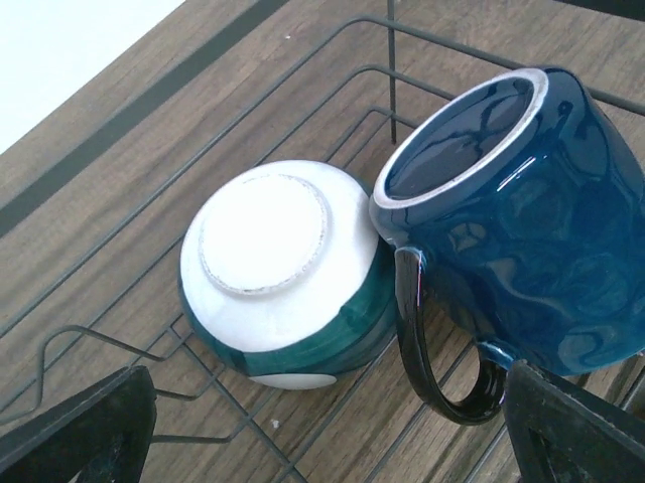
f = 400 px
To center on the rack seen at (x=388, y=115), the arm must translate right.
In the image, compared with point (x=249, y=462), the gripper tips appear higher.
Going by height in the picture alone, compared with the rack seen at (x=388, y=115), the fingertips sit lower.
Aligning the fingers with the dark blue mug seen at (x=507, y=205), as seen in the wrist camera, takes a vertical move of 3.5 cm up.
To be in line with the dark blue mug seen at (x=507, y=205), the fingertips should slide 5.1 cm right.
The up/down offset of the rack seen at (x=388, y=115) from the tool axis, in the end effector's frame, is 3.6 cm up.
